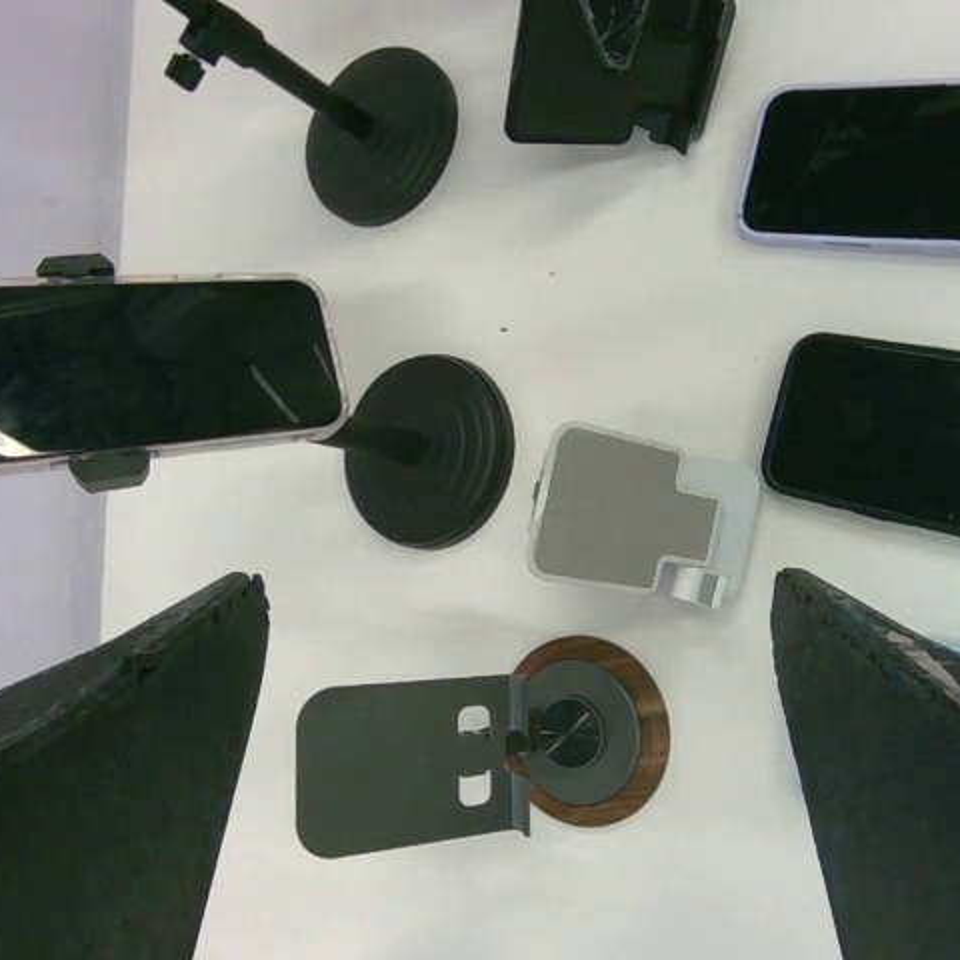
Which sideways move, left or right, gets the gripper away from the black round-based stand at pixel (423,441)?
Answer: right
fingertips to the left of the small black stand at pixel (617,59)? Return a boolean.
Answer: true
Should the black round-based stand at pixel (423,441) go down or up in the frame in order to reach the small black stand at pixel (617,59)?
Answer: up
